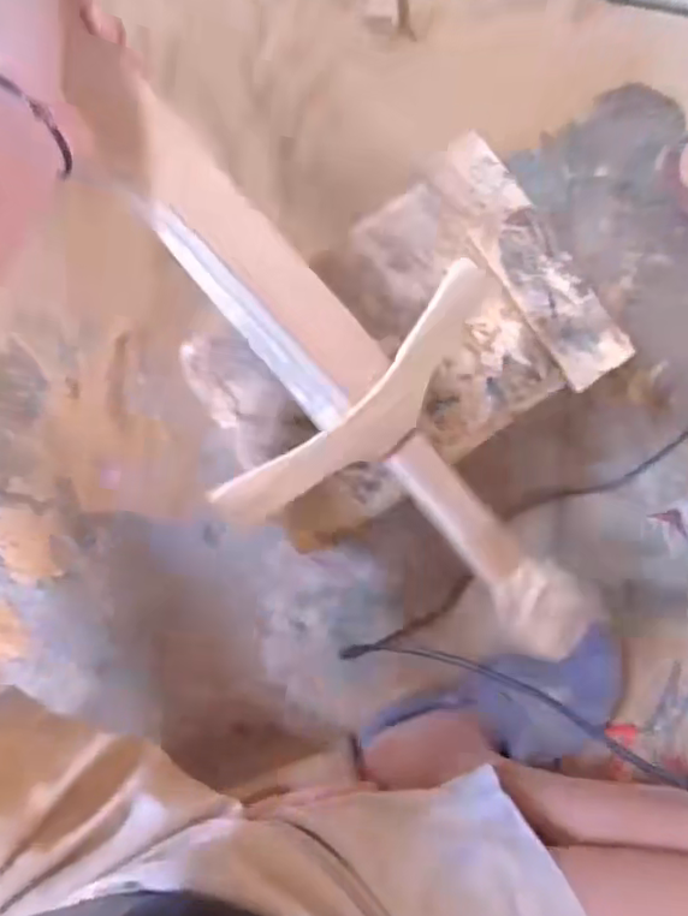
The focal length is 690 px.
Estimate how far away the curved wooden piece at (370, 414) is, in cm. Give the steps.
Edges: (227, 519), (485, 275)
Physical span ≈ 22.5 cm
Apparent span = √((485 − 227)² + (519 − 275)²) = 355 px
Depth = focal length × physical span / apparent span = 690 × 22.5 / 355 = 43.7 cm
